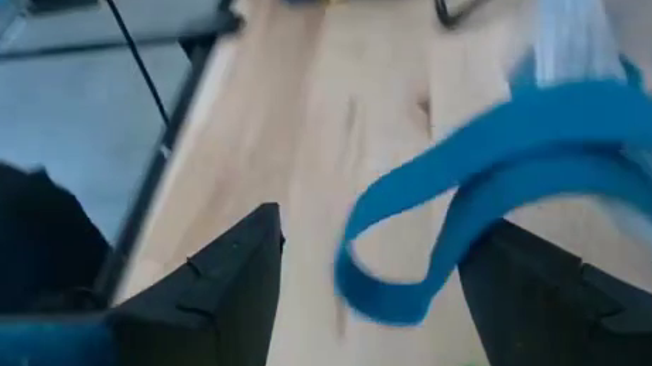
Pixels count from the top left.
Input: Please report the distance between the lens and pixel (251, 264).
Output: 0.076 metres
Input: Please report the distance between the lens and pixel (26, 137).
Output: 1.652 metres
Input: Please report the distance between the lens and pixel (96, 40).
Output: 1.903 metres
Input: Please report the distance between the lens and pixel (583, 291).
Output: 0.067 metres
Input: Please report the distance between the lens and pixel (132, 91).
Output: 1.641 metres
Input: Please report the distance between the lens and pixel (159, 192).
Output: 0.316 metres
